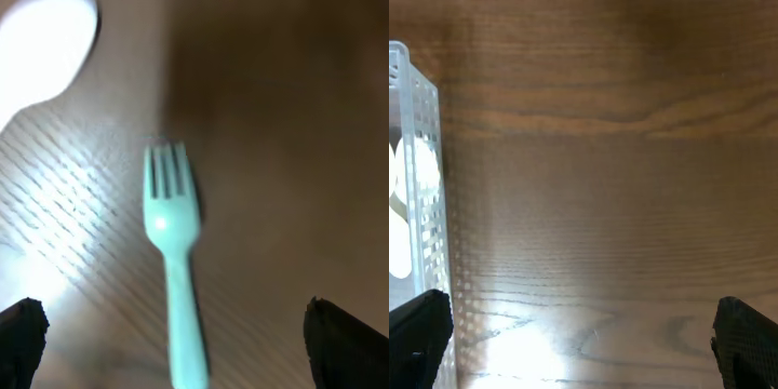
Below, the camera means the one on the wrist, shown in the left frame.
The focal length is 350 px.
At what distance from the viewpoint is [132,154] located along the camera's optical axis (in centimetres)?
16.5

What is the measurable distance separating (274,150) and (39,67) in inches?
4.41

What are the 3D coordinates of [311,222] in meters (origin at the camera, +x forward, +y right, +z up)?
(0.184, 0.060, -0.014)

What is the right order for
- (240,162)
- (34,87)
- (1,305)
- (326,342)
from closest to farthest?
(326,342)
(34,87)
(240,162)
(1,305)

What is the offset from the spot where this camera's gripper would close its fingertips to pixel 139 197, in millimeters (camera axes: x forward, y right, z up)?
(79, -20, 33)

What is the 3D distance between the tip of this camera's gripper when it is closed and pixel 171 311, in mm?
109

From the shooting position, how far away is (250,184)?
174mm

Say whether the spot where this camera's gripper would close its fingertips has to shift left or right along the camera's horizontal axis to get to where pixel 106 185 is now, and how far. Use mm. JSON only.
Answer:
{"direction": "left", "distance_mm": 36}

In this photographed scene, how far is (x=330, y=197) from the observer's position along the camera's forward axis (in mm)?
179

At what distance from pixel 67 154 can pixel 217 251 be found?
0.091 metres

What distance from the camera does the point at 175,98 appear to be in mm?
157

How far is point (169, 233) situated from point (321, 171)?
80 mm

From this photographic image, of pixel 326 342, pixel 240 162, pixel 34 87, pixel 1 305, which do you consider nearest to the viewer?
pixel 326 342

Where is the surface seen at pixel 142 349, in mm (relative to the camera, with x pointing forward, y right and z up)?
(209, -32, -93)

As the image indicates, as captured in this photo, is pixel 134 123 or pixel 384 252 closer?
pixel 134 123

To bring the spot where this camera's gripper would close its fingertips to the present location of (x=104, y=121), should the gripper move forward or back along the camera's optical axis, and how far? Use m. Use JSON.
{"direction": "forward", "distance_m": 0.064}

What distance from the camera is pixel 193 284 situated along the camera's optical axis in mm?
194

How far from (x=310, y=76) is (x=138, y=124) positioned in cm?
7.9

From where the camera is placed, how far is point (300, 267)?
7.62 inches

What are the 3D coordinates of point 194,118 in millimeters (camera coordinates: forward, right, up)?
(161, -1, 35)

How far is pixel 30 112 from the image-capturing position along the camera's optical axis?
0.155 metres

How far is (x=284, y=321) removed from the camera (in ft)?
0.678

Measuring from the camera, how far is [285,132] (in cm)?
16.6

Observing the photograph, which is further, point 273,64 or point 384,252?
point 384,252

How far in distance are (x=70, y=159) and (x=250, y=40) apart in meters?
0.097

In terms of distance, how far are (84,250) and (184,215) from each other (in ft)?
0.189
